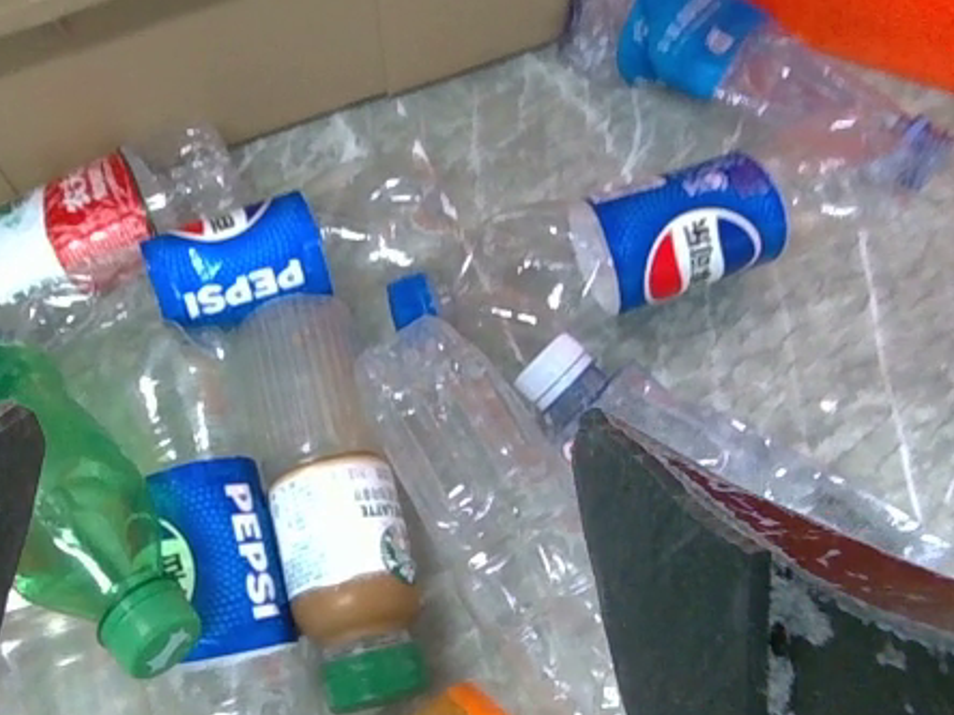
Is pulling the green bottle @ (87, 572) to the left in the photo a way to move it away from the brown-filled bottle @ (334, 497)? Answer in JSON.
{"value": "yes"}

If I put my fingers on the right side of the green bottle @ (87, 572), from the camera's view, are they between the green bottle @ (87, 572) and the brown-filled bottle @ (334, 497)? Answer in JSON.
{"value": "yes"}

